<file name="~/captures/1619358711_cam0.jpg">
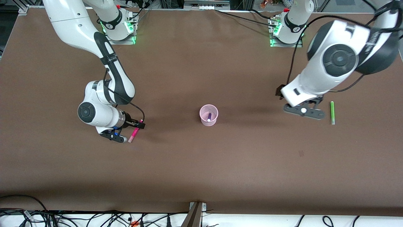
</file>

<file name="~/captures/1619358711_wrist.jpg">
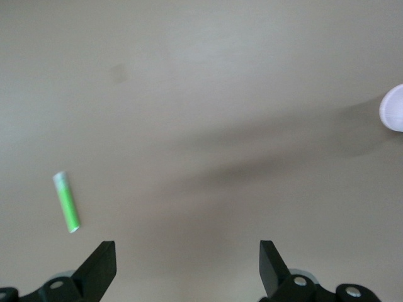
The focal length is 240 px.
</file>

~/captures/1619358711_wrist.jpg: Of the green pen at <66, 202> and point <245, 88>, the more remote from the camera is the green pen at <66, 202>.
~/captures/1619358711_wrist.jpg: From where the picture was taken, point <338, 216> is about 478mm away.
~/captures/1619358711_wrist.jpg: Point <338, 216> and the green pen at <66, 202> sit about 562mm from each other.
